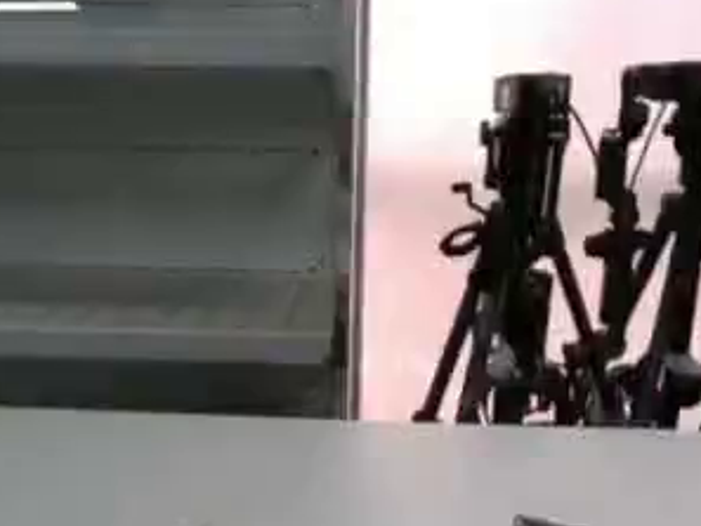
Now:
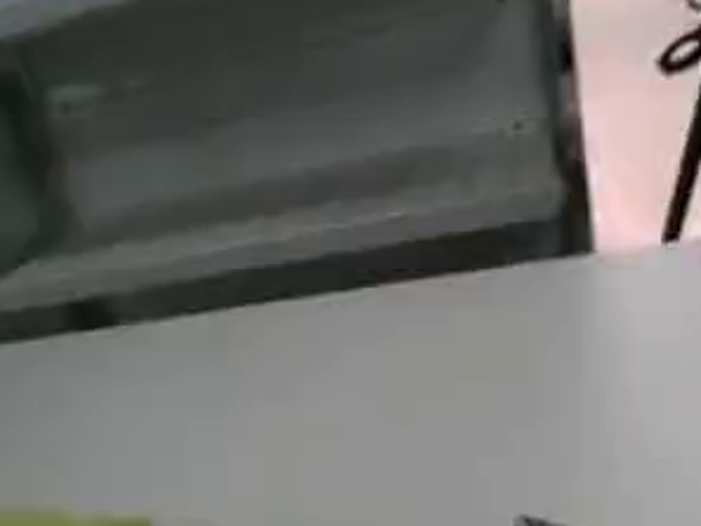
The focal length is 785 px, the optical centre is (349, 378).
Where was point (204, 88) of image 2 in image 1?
[11, 164]
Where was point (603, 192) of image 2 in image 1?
[380, 346]
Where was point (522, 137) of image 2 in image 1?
[313, 283]
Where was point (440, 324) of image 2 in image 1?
[146, 460]
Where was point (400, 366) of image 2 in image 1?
[88, 499]
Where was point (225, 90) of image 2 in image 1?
[33, 172]
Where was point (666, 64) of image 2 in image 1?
[446, 248]
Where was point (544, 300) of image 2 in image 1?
[251, 454]
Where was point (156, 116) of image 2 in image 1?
out of view
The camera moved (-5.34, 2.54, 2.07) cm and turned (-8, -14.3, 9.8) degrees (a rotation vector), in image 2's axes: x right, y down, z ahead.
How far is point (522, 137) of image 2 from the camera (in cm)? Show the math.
Match in image 1: (313, 283)
Lens distortion: small
Without the rotation = (313, 283) rotated by (8, 14.3, -9.8) degrees = (486, 157)
Disparity in x = 486 − 522 = -36 px
Pixels from centre = 486 − 349 = 137 px
Depth = (focal length × move right − pixels from centre × move ahead) ÷ disparity = (785 × (-5.34) − 137 × 2.07) ÷ (-36) = (-4191.9 − 283.59) ÷ (-36) = -4475.49 ÷ (-36) = 124.3 cm
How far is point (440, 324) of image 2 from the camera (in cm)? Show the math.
Match in image 1: (146, 460)
Lens distortion: small
Without the rotation = (146, 460) rotated by (8, 14.3, -9.8) degrees = (353, 365)
Disparity in x = 353 − 440 = -87 px
Pixels from centre = 353 − 349 = 4 px
Depth = (focal length × move right − pixels from centre × move ahead) ÷ disparity = (785 × (-5.34) − 4 × 2.07) ÷ (-87) = (-4191.9 − 8.28) ÷ (-87) = -4200.18 ÷ (-87) = 48.3 cm
